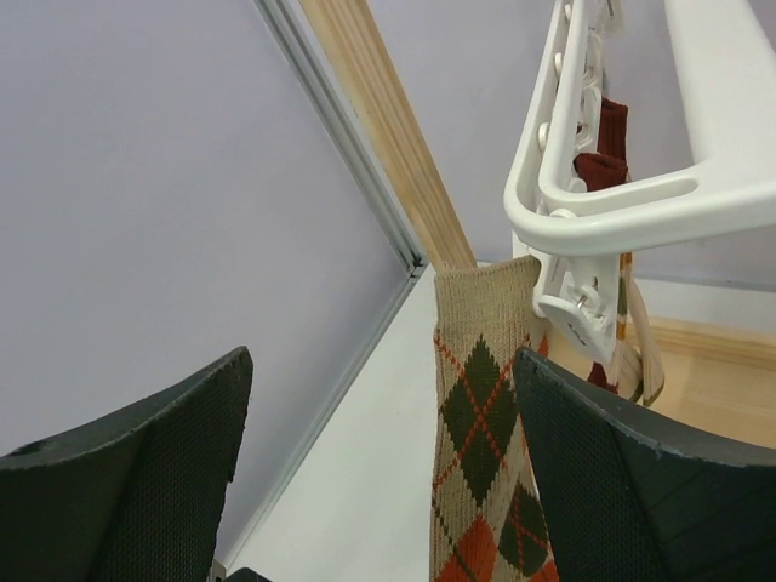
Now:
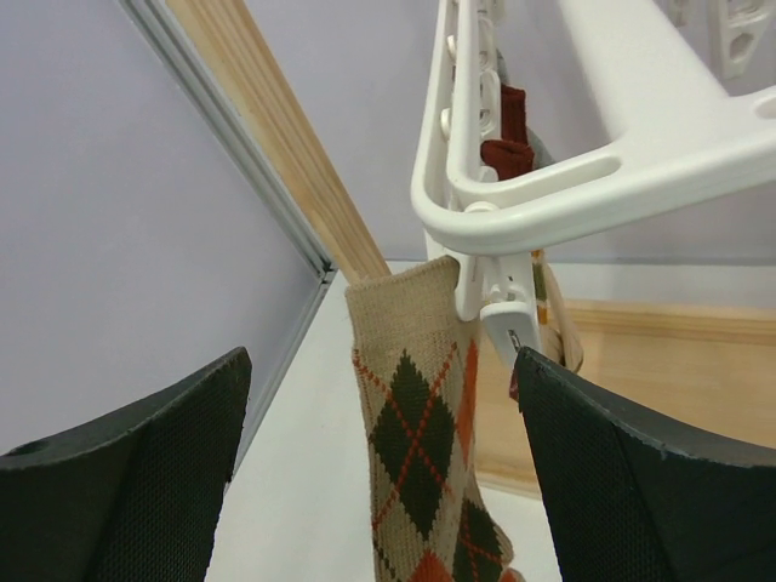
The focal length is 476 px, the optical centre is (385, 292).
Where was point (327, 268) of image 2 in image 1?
[417, 263]
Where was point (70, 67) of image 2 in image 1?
[213, 65]
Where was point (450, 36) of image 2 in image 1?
[557, 53]
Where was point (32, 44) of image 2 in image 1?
[187, 46]
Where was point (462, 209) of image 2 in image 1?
[548, 213]
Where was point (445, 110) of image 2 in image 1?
[544, 124]
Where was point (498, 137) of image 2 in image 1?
[594, 151]
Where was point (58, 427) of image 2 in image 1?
[172, 377]
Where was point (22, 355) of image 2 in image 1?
[151, 311]
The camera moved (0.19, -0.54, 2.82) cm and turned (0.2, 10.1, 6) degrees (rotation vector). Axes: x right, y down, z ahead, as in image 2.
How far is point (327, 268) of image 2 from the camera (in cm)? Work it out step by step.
Same point in image 1: (417, 263)
Lens distortion: small
Corrected for the turn = (417, 263) rotated by (-0.2, -10.1, -6) degrees = (330, 266)
Parallax in x = 330 - 327 = 3 px, too small to triangulate
Estimated depth ≈ 92.6 cm
